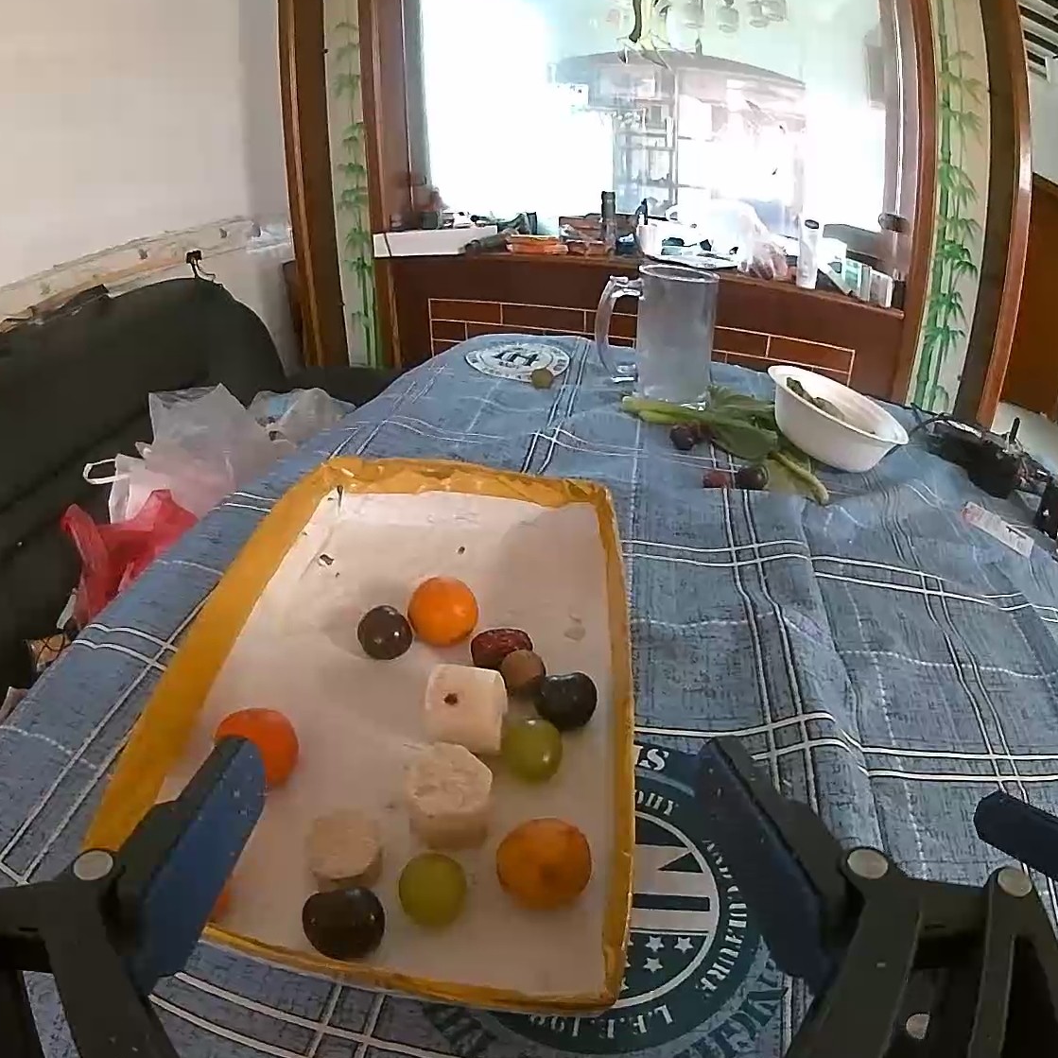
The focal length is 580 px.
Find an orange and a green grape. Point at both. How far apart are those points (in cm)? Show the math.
Orange: at (444, 610), depth ≈ 28.8 cm
Green grape: at (434, 887), depth ≈ 17.7 cm
Offset across the image ≈ 8.9 cm
Depth offset = 28.8 - 17.7 = 11.1 cm
Straight-line distance = √(offset across the image² + depth offset²) = √(8.9² + 11.1²) = 14.2 cm
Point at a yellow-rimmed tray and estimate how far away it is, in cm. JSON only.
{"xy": [350, 542], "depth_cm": 36.7}
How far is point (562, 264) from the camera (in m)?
1.094
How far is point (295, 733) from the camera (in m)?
0.250
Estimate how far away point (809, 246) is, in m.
0.889
